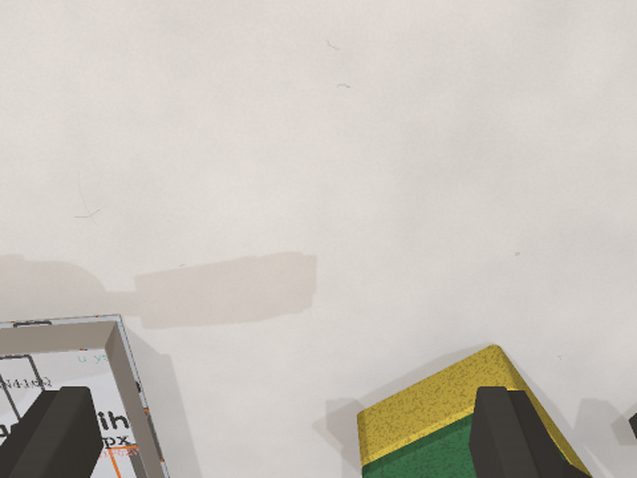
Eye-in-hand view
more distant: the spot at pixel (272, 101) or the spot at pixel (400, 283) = The spot at pixel (400, 283)
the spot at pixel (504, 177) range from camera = 18.7 cm
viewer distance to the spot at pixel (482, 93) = 17.4 cm
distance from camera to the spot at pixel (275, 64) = 16.9 cm
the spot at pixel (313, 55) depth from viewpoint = 16.7 cm
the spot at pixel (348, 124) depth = 17.8 cm
